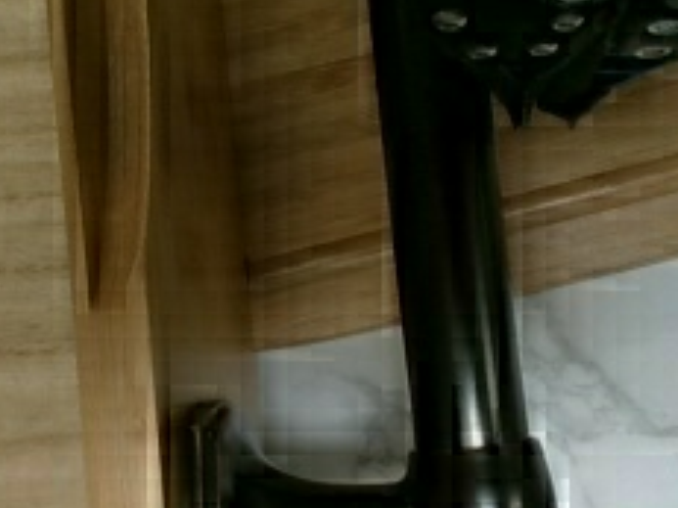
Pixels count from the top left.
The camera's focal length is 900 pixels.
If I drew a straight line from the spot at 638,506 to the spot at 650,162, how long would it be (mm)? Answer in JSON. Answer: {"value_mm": 89}
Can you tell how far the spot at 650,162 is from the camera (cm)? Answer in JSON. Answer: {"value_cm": 23.4}
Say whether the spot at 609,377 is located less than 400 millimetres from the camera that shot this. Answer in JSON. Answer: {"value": true}
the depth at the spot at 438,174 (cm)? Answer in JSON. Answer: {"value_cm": 18.0}
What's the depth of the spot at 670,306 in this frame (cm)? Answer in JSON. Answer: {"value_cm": 23.5}
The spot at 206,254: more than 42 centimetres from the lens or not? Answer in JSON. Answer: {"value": false}
